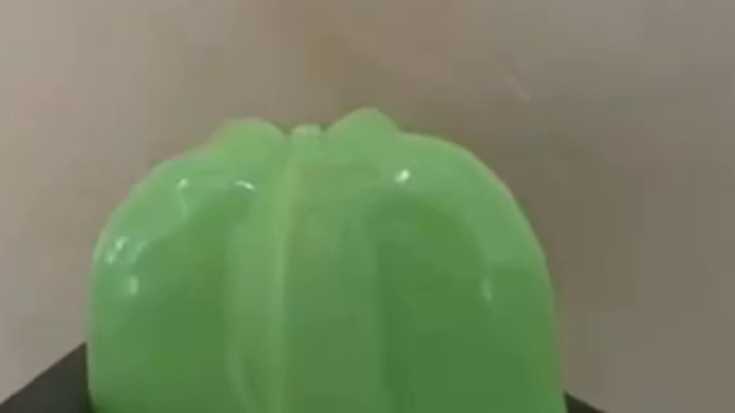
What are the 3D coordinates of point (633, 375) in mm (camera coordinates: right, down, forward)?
(41, 27, 131)

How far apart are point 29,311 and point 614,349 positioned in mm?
96

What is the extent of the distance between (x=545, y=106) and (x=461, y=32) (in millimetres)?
16

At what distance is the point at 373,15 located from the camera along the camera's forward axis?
11.5 cm

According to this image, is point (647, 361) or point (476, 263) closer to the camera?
point (476, 263)

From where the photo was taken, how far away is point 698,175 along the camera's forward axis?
0.123 meters

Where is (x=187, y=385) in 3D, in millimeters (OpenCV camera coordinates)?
(-18, 18, 75)

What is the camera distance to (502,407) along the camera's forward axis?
3.10 inches

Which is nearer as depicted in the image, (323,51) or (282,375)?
(282,375)

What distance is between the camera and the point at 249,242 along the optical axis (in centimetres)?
7.4

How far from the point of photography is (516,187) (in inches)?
4.84

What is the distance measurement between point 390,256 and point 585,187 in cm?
5.7

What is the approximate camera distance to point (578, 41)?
11.8 cm

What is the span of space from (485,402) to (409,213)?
0.79 inches

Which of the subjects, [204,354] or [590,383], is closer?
[204,354]

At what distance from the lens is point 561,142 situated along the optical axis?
12.1cm

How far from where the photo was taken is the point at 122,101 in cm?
11.7

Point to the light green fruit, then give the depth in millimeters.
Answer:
(318,354), 72 millimeters
